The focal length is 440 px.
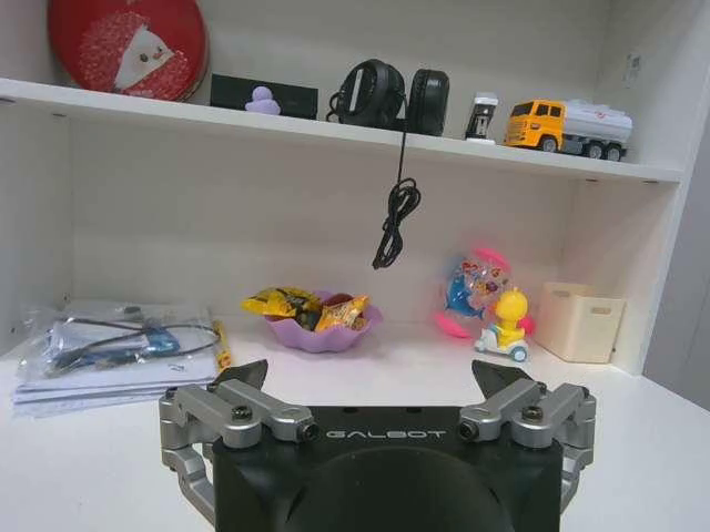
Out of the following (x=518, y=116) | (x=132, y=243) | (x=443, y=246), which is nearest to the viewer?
(x=518, y=116)

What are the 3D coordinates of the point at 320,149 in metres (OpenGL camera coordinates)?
(-0.053, 0.214, -0.775)

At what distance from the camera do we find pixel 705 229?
97.7cm

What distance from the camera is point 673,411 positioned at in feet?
2.023

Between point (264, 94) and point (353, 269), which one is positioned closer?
point (264, 94)

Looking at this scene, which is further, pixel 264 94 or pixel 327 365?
pixel 327 365

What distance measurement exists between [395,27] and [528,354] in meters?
0.636

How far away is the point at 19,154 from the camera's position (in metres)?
0.572

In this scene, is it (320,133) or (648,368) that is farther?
(648,368)

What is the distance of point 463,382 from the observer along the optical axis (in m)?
0.637

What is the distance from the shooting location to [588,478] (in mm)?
441

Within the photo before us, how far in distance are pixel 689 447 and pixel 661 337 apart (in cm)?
58.2

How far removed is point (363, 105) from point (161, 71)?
318 millimetres

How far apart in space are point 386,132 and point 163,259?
1.537 feet

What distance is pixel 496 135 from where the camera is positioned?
2.761 ft

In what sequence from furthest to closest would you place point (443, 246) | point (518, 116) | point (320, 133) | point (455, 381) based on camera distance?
point (443, 246), point (518, 116), point (455, 381), point (320, 133)

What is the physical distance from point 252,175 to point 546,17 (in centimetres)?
62.9

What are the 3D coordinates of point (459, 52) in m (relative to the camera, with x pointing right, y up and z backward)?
(0.204, 0.401, -0.799)

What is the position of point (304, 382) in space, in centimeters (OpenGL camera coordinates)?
(-6.1, -15.4, -58.3)

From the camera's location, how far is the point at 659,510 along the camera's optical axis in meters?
0.405

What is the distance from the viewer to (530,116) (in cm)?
67.2

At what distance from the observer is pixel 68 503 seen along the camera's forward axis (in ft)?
1.109

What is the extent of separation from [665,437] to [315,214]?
24.43 inches
